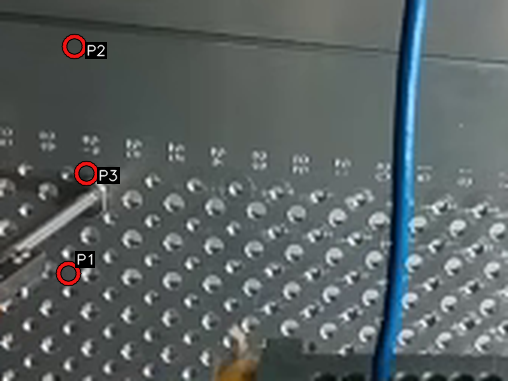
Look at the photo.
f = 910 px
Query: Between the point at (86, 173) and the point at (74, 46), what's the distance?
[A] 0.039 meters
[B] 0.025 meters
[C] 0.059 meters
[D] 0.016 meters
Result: [C]
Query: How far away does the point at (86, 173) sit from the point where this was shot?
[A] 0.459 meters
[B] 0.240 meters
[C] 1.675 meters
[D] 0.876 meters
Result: [A]
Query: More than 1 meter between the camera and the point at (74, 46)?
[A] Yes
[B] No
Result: [B]
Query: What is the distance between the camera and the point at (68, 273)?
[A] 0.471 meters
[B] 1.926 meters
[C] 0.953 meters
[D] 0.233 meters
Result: [A]
